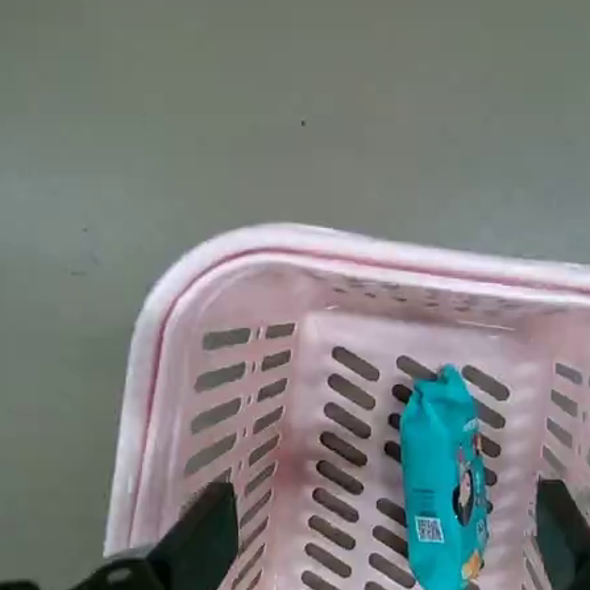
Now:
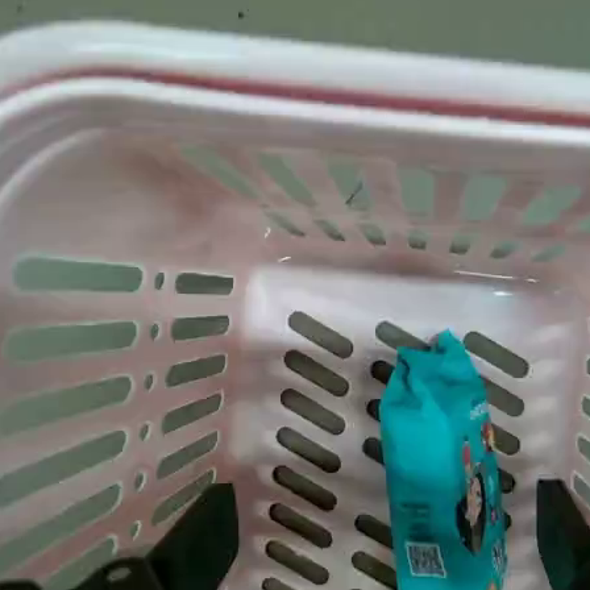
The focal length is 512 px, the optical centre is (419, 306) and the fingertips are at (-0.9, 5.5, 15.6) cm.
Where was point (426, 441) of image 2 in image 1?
[432, 446]
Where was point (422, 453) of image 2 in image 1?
[429, 454]
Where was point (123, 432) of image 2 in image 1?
[235, 434]
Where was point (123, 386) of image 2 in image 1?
[237, 404]
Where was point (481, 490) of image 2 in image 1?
[470, 482]
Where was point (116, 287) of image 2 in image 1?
[239, 341]
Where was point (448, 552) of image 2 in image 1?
[445, 524]
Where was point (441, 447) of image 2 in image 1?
[443, 450]
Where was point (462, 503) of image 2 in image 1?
[457, 490]
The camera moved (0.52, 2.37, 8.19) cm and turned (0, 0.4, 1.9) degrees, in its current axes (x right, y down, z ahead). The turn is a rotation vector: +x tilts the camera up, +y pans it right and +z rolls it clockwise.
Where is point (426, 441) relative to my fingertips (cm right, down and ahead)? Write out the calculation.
In image 1: (432, 446)
Lens distortion: small
With the camera's turn undone = (432, 446) rotated by (0, -0.4, -1.9) degrees = (433, 446)
Shift in x = 433 − 426 = 7 px, too small to triangulate
Depth by eye ≈ 19.1 cm
Right of the camera = (x − centre x) × depth ÷ focal length = (426 − 419) × 19.1 ÷ 512 = 0.3 cm
Down from the camera = (y − centre y) × depth ÷ focal length = (441 − 306) × 19.1 ÷ 512 = 5.0 cm
From the fingertips = (right, down, depth) − fingertips = (0.3, 5.0, 19.1) − (-0.9, 5.5, 15.6) = (1.2, -0.5, 3.5) cm
Would the fingertips close on that exact spot? no
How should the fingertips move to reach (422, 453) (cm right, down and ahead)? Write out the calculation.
In image 1: (429, 454)
Lens distortion: small
With the camera's turn undone = (429, 454) rotated by (0, -0.4, -1.9) degrees = (430, 454)
Shift in x = 430 − 422 = 8 px, too small to triangulate
Depth by eye ≈ 19.1 cm
Right of the camera = (x − centre x) × depth ÷ focal length = (422 − 419) × 19.1 ÷ 512 = 0.1 cm
Down from the camera = (y − centre y) × depth ÷ focal length = (453 − 306) × 19.1 ÷ 512 = 5.5 cm
From the fingertips = (right, down, depth) − fingertips = (0.1, 5.5, 19.1) − (-0.9, 5.5, 15.6) = (1.0, 0.0, 3.5) cm
Would the fingertips close on that exact spot? no
